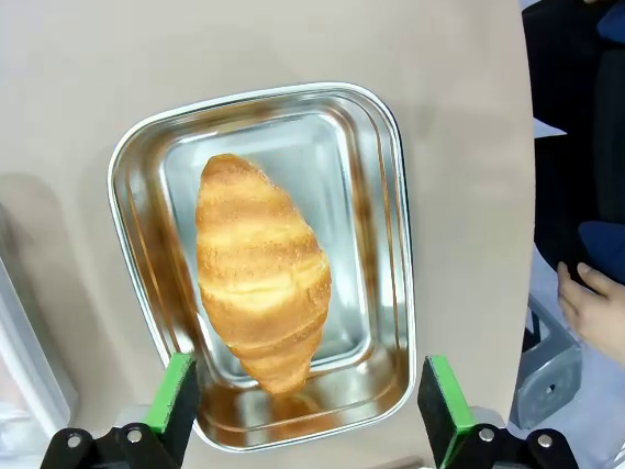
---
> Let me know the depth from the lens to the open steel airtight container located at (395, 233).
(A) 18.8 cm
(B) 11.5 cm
(A)
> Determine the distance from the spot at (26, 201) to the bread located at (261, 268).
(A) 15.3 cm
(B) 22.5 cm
(A)
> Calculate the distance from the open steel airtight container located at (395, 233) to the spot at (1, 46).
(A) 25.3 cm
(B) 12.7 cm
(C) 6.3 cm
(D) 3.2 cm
(A)
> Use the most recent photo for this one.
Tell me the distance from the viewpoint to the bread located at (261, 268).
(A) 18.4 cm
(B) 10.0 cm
(A)
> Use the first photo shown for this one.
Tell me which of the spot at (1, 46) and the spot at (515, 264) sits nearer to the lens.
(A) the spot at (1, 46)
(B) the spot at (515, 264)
(A)
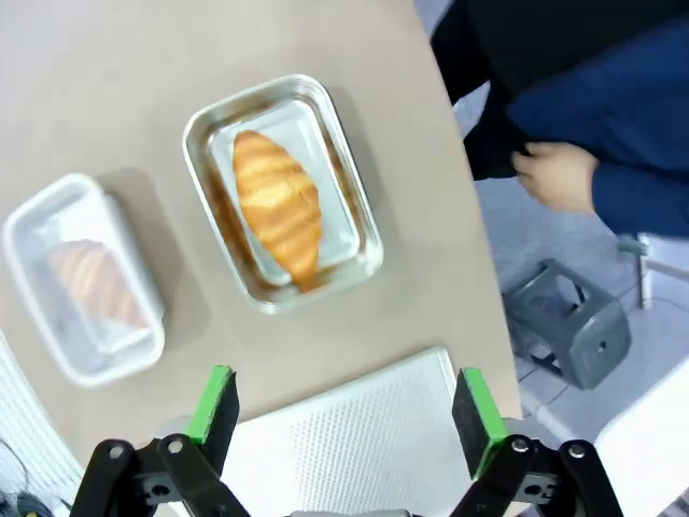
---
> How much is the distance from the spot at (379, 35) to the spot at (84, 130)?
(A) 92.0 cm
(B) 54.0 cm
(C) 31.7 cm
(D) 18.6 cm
(C)
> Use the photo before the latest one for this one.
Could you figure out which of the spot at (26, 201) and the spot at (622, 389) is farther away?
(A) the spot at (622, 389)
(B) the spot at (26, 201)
(A)
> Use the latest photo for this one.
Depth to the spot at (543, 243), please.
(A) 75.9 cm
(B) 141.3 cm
(B)
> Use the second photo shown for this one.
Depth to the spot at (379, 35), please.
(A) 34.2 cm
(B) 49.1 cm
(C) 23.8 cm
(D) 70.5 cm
(A)
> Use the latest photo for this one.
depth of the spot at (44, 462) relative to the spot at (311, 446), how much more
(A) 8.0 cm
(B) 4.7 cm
(A)
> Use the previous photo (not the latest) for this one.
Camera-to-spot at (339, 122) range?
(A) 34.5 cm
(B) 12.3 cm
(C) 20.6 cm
(C)
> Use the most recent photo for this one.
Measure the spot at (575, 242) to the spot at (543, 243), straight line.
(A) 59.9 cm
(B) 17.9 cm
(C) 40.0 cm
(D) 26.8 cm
(B)
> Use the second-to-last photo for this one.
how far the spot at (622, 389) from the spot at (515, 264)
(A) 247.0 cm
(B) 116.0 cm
(A)
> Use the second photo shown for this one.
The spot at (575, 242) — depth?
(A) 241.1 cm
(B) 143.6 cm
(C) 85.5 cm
(B)
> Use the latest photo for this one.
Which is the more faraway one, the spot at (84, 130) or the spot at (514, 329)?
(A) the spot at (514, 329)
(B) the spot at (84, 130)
(A)
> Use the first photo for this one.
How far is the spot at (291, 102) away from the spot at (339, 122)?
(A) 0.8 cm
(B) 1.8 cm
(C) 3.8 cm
(C)
